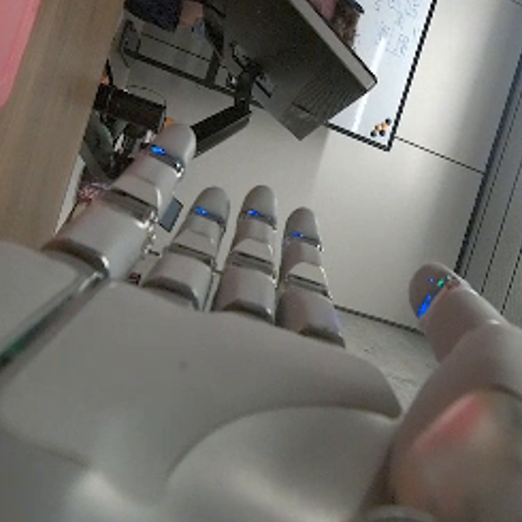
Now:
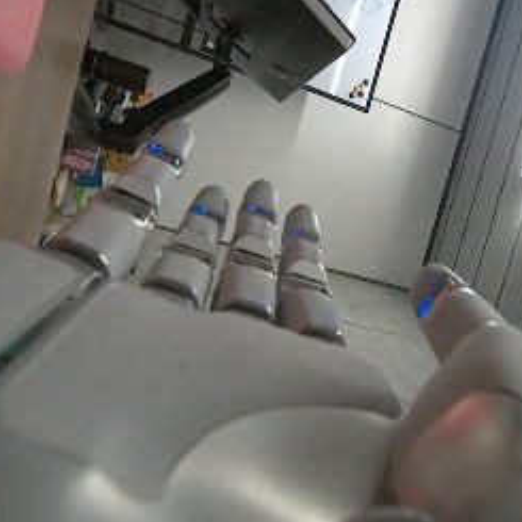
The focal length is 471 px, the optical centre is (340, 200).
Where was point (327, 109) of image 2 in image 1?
[348, 148]
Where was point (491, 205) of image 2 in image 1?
[514, 250]
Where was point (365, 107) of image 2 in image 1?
[386, 146]
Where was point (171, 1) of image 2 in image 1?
[197, 37]
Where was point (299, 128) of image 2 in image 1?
[319, 166]
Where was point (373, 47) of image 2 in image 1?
[396, 87]
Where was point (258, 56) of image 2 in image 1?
[279, 94]
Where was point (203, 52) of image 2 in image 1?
[228, 88]
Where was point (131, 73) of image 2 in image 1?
[142, 109]
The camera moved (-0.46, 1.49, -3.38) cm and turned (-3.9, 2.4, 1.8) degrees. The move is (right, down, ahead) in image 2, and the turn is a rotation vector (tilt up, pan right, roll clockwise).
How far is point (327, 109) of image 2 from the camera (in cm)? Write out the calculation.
Match in image 1: (348, 148)
Lens distortion: small, but non-square pixels can throw off triangulation
Depth: about 241.2 cm
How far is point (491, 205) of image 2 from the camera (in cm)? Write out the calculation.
Match in image 1: (514, 250)
Lens distortion: small
Without the rotation = (514, 250) rotated by (3.9, -2.4, -1.8) degrees = (492, 212)
Parallax in y = 212 - 205 = 7 px, too small to triangulate
Depth: about 227.1 cm
